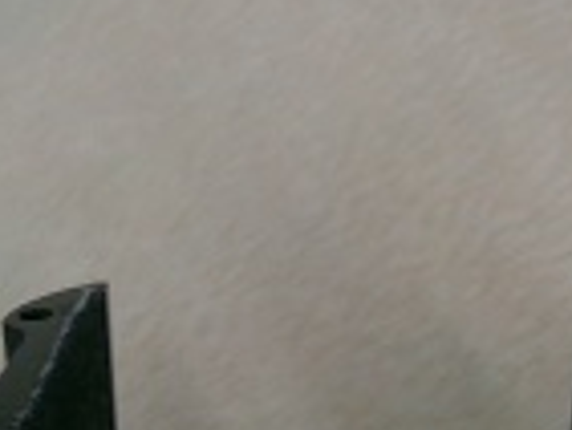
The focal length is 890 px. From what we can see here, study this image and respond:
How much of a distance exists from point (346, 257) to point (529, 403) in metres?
0.038

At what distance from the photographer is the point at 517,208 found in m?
0.155

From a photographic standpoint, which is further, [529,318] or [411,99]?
[411,99]

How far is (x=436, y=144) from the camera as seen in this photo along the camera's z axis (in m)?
0.164

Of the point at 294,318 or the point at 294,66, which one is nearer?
the point at 294,318

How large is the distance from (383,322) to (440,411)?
1.7cm

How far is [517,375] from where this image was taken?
136 millimetres

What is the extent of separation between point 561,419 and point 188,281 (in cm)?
6.2

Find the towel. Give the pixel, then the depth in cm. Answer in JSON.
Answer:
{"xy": [371, 75], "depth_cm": 17.4}

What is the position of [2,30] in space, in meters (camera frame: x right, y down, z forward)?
(-0.057, -0.037, 0.181)

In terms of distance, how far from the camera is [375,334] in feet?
0.459

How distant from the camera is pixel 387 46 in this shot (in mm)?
179

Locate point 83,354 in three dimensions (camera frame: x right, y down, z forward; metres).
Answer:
(-0.020, 0.014, 0.086)

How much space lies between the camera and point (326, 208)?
6.09 inches

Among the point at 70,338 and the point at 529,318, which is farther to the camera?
the point at 529,318

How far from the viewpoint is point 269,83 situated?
0.566 feet

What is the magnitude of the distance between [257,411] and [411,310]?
30 millimetres

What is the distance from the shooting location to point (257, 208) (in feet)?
0.507
